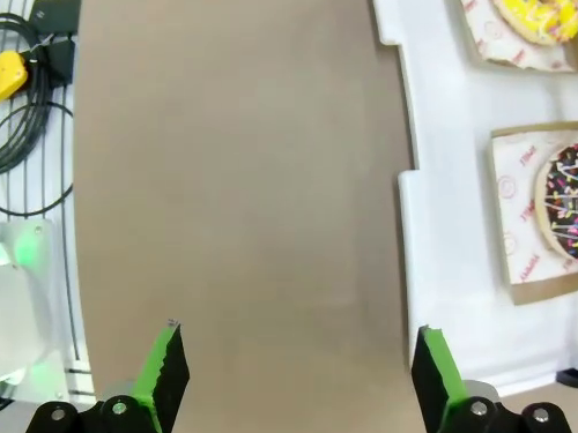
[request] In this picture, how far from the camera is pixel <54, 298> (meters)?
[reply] roughly 0.457 meters
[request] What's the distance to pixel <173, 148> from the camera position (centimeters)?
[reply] roughly 31.6 centimeters
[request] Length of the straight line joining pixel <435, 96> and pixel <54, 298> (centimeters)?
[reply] roughly 47.3 centimeters
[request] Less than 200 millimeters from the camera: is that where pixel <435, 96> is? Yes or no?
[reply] no
